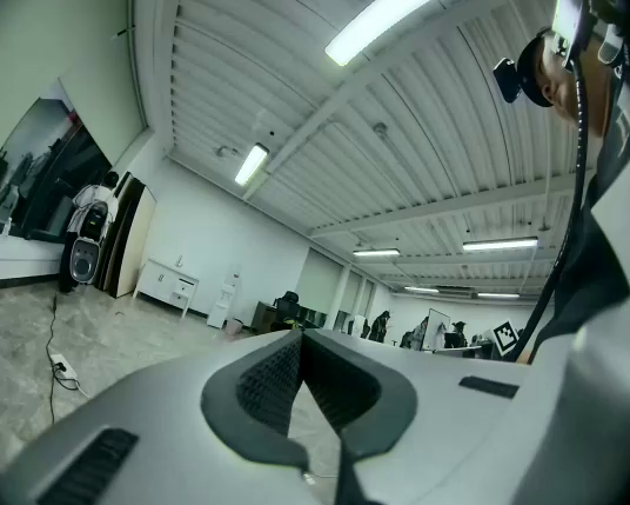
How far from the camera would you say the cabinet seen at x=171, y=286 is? 2621 millimeters
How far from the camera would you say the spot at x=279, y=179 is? 3075 millimeters
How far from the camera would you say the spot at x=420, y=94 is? 1147 millimeters
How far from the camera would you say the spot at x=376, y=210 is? 3071 millimeters
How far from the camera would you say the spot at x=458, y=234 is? 2787 millimeters
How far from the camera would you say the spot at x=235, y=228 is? 3851 millimeters
